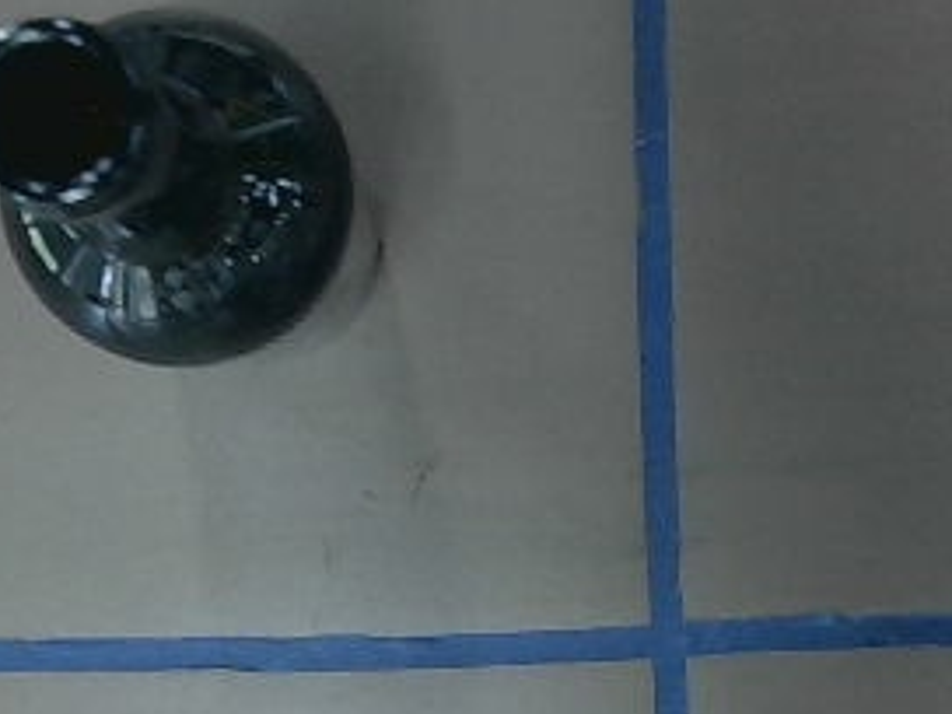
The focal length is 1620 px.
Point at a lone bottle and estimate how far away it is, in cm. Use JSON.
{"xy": [141, 197], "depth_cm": 24.1}
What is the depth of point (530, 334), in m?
0.473
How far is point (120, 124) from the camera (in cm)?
22.5
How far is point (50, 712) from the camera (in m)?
0.481
